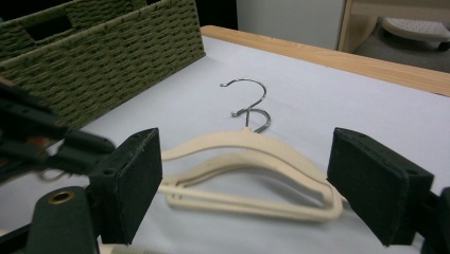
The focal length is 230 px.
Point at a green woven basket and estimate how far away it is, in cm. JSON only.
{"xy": [94, 68], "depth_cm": 32.9}
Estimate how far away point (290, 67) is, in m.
0.383
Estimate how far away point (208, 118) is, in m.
0.319
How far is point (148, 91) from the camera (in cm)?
39.6
